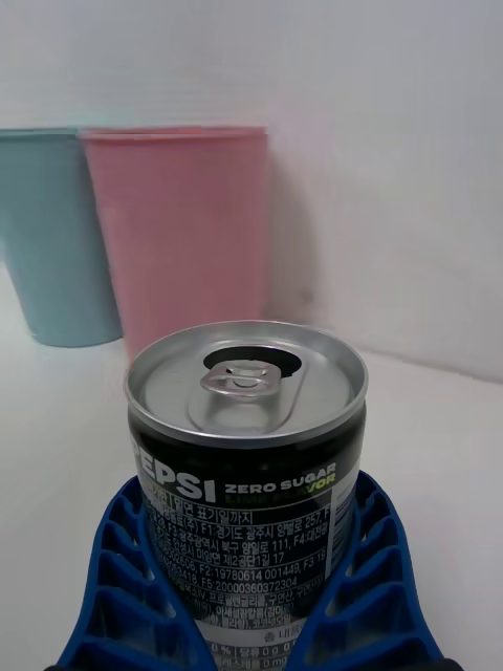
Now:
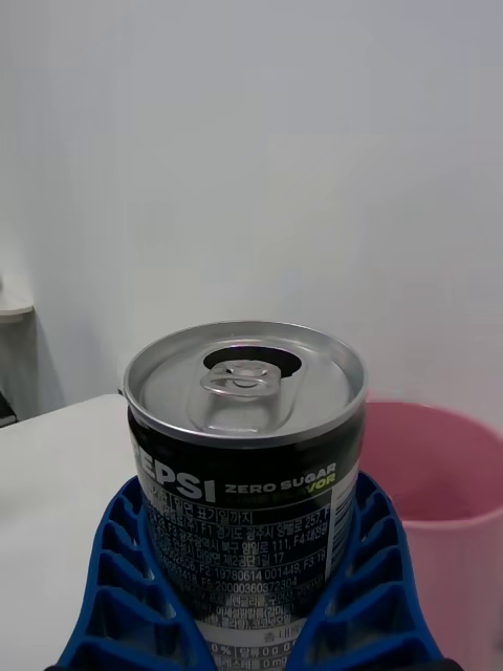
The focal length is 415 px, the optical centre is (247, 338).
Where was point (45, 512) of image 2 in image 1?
out of view
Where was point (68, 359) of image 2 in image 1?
out of view
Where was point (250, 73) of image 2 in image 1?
out of view
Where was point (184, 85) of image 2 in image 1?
out of view
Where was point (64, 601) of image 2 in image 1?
out of view
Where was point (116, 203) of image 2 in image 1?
out of view
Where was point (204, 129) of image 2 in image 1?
out of view
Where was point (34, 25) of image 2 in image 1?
out of view
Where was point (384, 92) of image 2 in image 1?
out of view
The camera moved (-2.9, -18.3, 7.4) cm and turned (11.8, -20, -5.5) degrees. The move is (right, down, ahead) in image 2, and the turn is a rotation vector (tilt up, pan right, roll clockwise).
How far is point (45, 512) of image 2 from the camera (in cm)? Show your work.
Same point in image 1: out of view, so can't triangulate
Depth by eye ≈ 59.1 cm
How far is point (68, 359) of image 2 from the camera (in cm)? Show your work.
Same point in image 1: out of view, so can't triangulate
Depth by eye ≈ 129.8 cm
